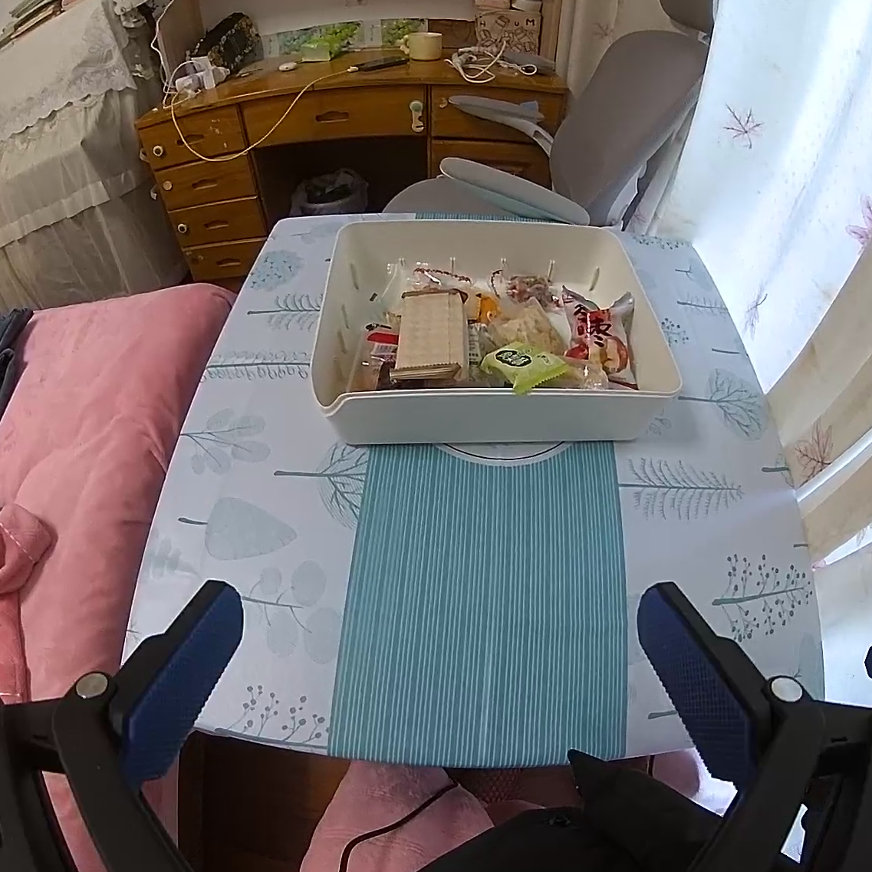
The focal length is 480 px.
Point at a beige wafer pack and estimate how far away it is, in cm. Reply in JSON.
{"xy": [432, 336], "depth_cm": 38.8}
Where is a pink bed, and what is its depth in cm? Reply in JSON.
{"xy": [55, 424], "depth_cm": 59.9}
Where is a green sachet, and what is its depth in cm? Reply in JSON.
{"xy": [527, 364], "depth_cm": 36.4}
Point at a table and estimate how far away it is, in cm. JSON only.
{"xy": [255, 485], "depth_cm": 41.1}
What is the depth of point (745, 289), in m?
0.53
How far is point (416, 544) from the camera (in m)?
0.39
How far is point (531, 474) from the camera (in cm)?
42.1
